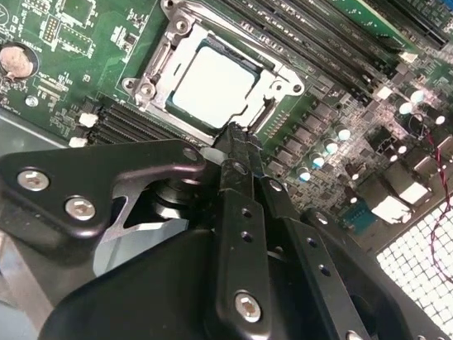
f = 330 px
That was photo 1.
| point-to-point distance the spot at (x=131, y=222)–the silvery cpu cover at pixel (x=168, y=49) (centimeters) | 12.7 |
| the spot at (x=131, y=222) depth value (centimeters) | 10.3 |
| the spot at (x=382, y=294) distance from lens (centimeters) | 9.0 |
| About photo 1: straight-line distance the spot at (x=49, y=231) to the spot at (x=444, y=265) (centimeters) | 22.0 |
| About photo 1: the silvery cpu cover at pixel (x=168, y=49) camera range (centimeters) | 19.3 |
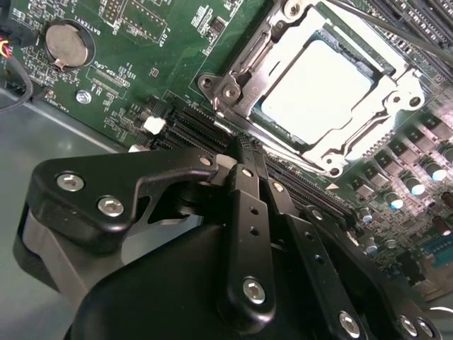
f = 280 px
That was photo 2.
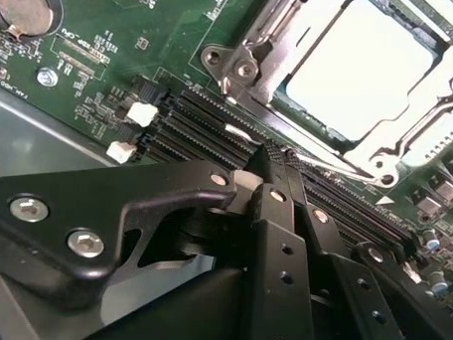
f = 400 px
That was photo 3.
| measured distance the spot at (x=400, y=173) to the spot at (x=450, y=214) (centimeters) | 3.6 |
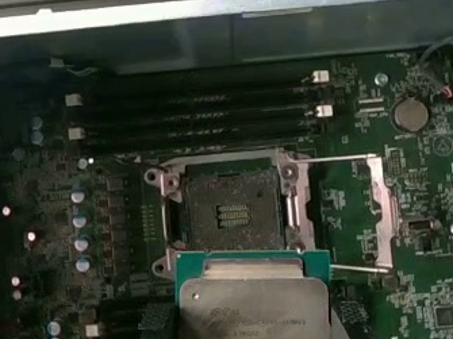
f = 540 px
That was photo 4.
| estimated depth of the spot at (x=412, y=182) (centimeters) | 32.9 |
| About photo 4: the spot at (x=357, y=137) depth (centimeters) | 32.9 |
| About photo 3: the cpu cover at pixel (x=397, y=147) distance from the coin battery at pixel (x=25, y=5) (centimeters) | 15.4 |
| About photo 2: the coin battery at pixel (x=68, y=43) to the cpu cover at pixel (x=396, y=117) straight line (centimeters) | 17.3 |
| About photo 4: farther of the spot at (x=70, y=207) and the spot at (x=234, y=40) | spot at (x=70, y=207) |
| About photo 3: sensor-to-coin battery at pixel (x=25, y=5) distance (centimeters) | 14.7 |
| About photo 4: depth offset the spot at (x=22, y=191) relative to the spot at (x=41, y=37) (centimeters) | 9.0 |
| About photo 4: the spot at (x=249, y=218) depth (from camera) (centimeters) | 32.8 |
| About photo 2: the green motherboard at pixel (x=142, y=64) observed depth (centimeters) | 14.3 |
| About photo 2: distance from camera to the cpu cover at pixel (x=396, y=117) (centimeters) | 15.1 |
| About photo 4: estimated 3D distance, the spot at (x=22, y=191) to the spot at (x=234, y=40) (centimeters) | 16.5 |
